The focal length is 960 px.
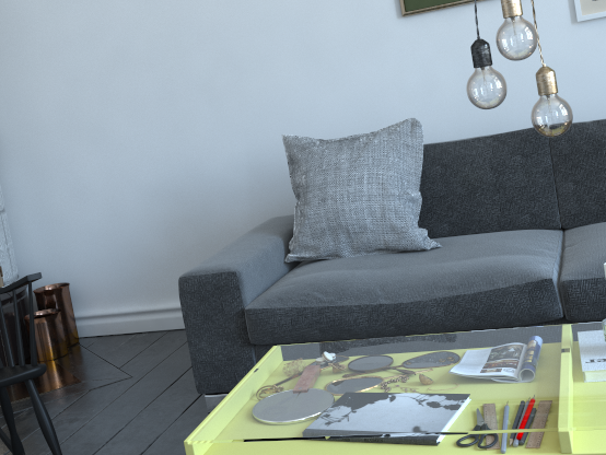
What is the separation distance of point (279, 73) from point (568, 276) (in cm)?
173

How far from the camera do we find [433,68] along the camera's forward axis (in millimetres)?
3947

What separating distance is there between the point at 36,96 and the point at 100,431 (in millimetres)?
1864

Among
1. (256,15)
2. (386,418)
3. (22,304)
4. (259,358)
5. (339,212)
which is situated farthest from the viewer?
(386,418)

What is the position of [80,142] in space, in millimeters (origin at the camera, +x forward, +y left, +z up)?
(4436, 1044, 396)

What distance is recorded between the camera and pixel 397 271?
125 inches

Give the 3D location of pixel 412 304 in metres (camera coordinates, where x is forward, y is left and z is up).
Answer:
(2.94, -0.32, -0.23)

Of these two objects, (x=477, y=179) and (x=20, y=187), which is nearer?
(x=477, y=179)

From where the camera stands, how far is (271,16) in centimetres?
408

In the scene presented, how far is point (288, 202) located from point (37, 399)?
181cm

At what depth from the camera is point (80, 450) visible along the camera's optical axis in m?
3.10

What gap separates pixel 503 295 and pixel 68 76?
2433 mm

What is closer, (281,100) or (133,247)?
(281,100)

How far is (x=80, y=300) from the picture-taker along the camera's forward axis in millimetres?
4598

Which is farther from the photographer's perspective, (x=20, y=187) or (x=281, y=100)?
(x=20, y=187)

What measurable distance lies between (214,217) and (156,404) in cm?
112

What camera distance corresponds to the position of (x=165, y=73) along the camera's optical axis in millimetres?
4256

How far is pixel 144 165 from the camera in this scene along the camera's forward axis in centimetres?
437

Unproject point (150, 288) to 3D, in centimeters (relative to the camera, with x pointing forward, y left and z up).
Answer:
(449, 71, -28)

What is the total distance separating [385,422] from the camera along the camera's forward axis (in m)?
10.8

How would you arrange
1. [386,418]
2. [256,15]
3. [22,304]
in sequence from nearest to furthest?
[256,15] < [22,304] < [386,418]

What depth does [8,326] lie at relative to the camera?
4.26 metres

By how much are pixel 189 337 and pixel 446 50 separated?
1.61m
